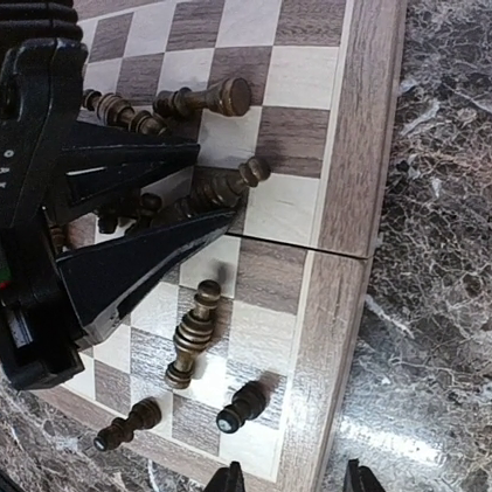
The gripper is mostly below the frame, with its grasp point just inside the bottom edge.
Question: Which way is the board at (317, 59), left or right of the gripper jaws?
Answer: right

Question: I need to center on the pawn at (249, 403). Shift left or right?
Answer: left

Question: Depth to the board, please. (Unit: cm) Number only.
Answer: 15.3

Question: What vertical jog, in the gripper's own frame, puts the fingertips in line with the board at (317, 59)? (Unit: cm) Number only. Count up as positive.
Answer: 10.7

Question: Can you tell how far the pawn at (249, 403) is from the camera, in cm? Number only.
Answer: 17.5

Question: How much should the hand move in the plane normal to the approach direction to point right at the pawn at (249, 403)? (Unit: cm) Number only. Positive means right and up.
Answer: [-1.9, -3.9]

